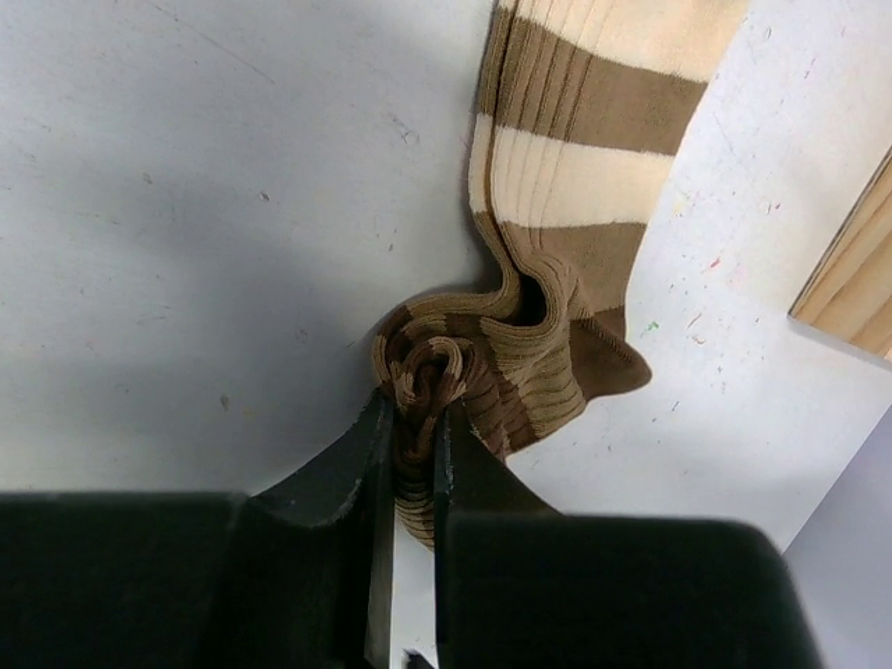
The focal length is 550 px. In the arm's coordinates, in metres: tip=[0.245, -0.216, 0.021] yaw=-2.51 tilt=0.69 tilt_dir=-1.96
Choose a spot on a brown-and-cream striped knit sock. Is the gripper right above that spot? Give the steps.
Brown-and-cream striped knit sock: pixel (593, 84)
Where the gripper would land: (395, 377)
Gap right in the image ≈ 0.059 m
Gap up in the image ≈ 0.076 m
Image right, in the arm's axes = (cos(yaw), sin(yaw)) = (cos(-2.51), sin(-2.51)) = (-0.807, -0.590)
Image up, in the arm's axes = (-sin(yaw), cos(yaw)) = (0.590, -0.807)
Move = gap right * image right + gap up * image up = 0.059 * (-0.807, -0.590) + 0.076 * (0.590, -0.807) = (-0.003, -0.096) m
Target = tip + move = (0.245, -0.216) + (-0.003, -0.096) = (0.242, -0.312) m
Distance to move = sqrt((-0.003)^2 + (-0.096)^2) = 0.096 m
Lined up (within 0.02 m)? 0.096 >= 0.02, so no
